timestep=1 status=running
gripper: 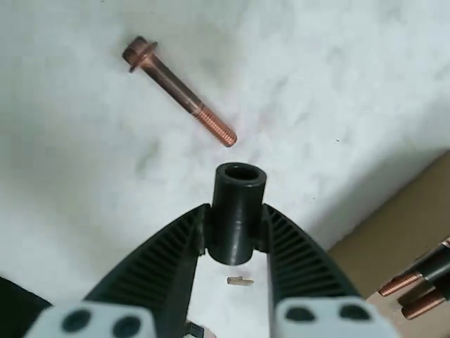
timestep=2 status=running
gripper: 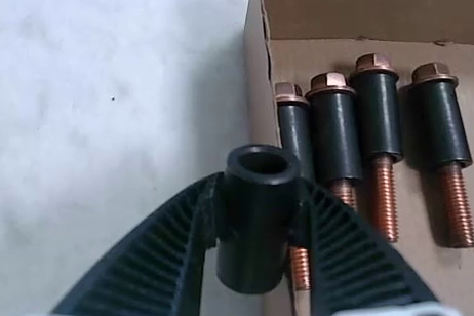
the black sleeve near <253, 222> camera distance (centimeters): 12.0
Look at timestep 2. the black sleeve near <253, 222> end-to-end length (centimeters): 4.2
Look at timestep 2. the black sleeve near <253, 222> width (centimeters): 2.1
